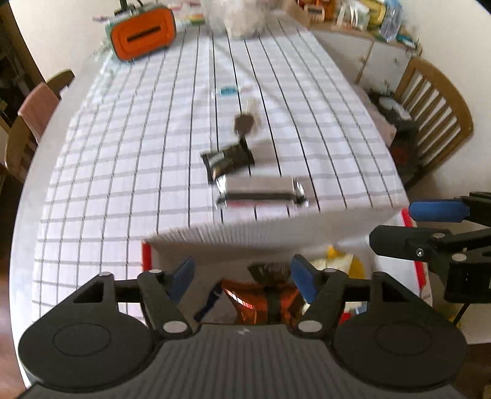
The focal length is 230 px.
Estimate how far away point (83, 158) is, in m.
0.377
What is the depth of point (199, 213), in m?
0.330
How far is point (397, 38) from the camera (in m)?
0.638
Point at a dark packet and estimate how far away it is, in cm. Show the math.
Pixel: (222, 162)
Edge pixels: (222, 149), (232, 172)
Span in the image = √((232 - 222)² + (172 - 149)²) = 25 px
Physical span ≈ 3.8 cm
Depth = focal length × physical span / span in the image = 230 × 3.8 / 25 = 35.0 cm
